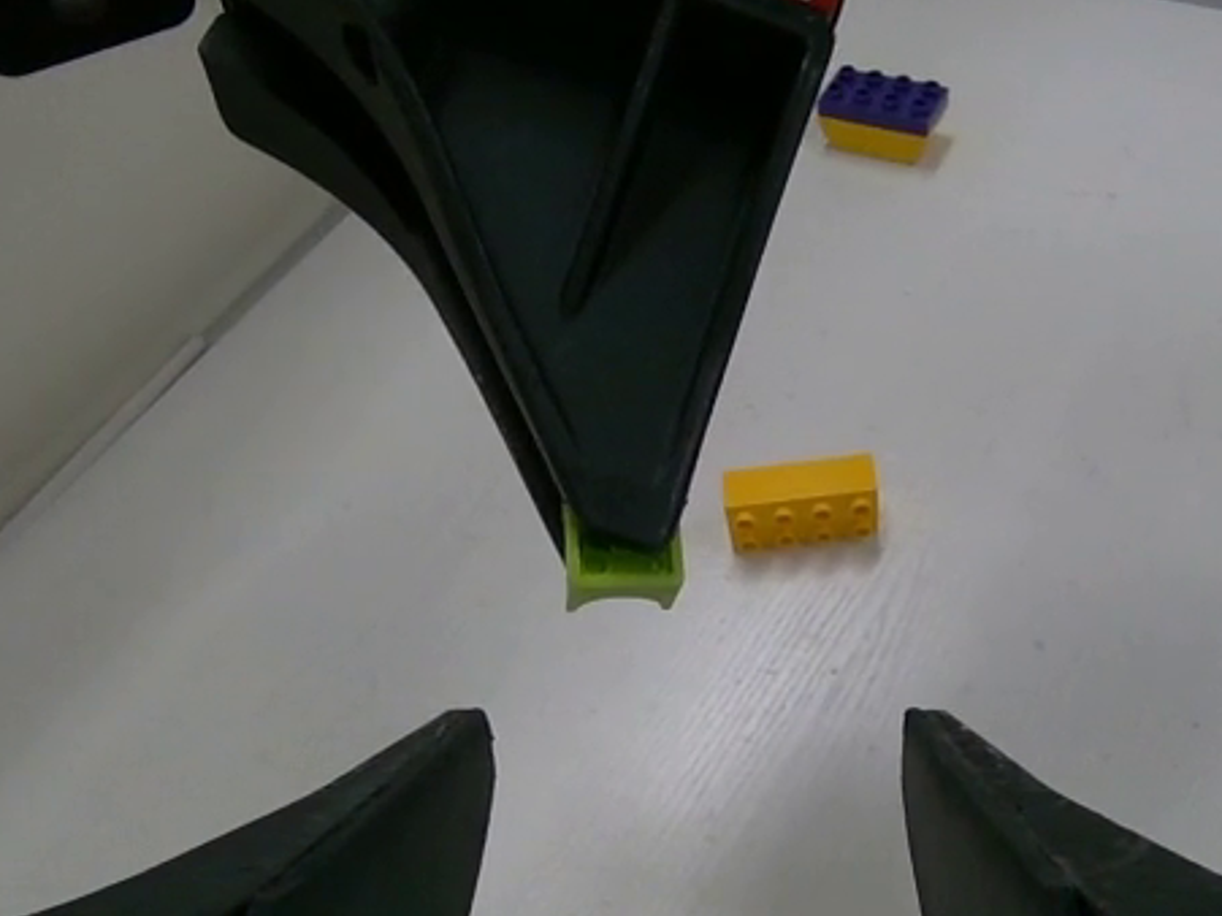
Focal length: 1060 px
If the lime brick at (621, 565) is dragged toward the purple-blue brick at (884, 93), which side of the lime brick at (621, 565) leads, right or left?
A: right
B: left

A

If the robot clears objects from left to right in the image, which does it pick first, the purple-blue brick at (884, 93) or the lime brick at (621, 565)?
A: the lime brick
B: the purple-blue brick

A

Scanning sideways across the image, starting from which edge, left or right, would the yellow brick at (803, 505) turn up sooner?
A: right
B: left

A

A rope from the camera is just long enough to reach the yellow brick at (803, 505). Would it reach the lime brick at (621, 565) too?
A: no
B: yes

B

Suppose the planner mirrors the frame horizontally. Which side, left or right, holds the yellow brick at (803, 505)?
A: right
B: left

B

If a second camera were placed far out along the first camera's view direction, facing back at it, which object would it see as closer, the purple-blue brick at (884, 93) or the lime brick at (621, 565)?
A: the purple-blue brick
B: the lime brick

A

